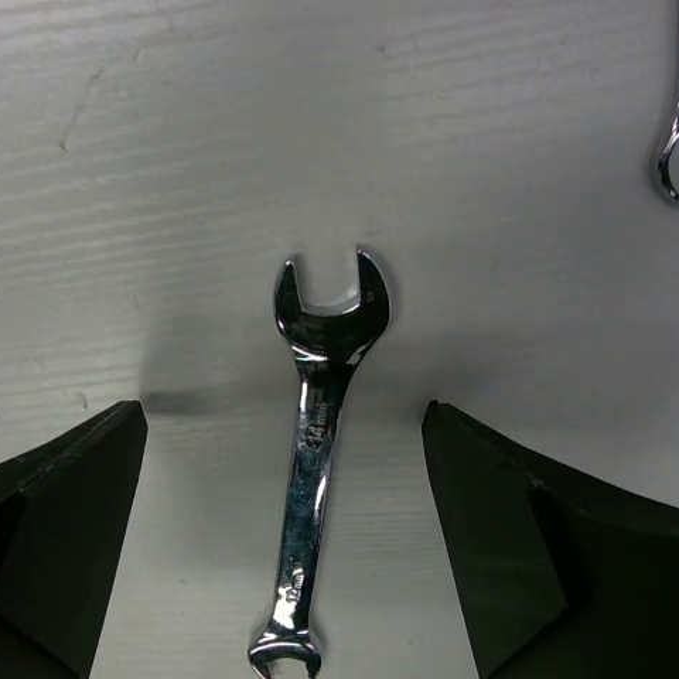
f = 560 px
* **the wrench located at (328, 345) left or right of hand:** right
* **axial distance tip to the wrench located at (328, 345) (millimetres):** 9
